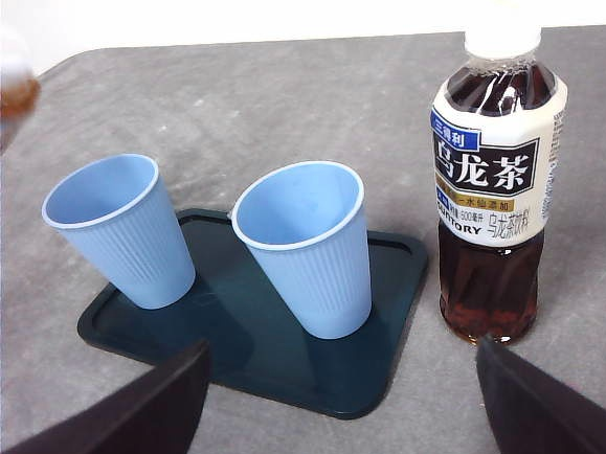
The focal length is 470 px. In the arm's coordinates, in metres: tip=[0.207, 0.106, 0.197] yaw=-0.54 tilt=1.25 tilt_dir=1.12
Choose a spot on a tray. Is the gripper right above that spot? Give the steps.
Tray: at (264, 355)
Spot straight below the gripper: below the picture
Gap right in the picture ≈ -0.098 m
Gap up in the picture ≈ 0.129 m
Picture right, in the arm's axes = (cos(yaw), sin(yaw)) = (cos(-0.54), sin(-0.54)) = (0.858, -0.514)
Picture up, in the arm's axes = (-sin(yaw), cos(yaw)) = (0.514, 0.858)
Move = gap right × picture right + gap up × picture up = -0.098 × (0.858, -0.514) + 0.129 × (0.514, 0.858) = (-0.018, 0.161) m
Target = tip + move = (0.207, 0.106) + (-0.018, 0.161) = (0.189, 0.267) m
Length of the move = √((-0.018)² + 0.161²) = 0.162 m
Lined up (within 0.02 m)? 0.162 ≥ 0.02, so no
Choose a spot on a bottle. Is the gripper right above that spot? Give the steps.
Bottle: at (496, 116)
Spot straight below the gripper: below the picture
Gap right in the picture ≈ 0.063 m
Gap up in the picture ≈ 0.109 m
Picture right, in the arm's axes = (cos(yaw), sin(yaw)) = (cos(-0.54), sin(-0.54)) = (0.858, -0.514)
Picture up, in the arm's axes = (-sin(yaw), cos(yaw)) = (0.514, 0.858)
Move = gap right × picture right + gap up × picture up = 0.063 × (0.858, -0.514) + 0.109 × (0.514, 0.858) = (0.110, 0.061) m
Target = tip + move = (0.207, 0.106) + (0.110, 0.061) = (0.317, 0.167) m
Length of the move = √(0.110² + 0.061²) = 0.126 m
Lined up (within 0.02 m)? 0.126 ≥ 0.02, so no
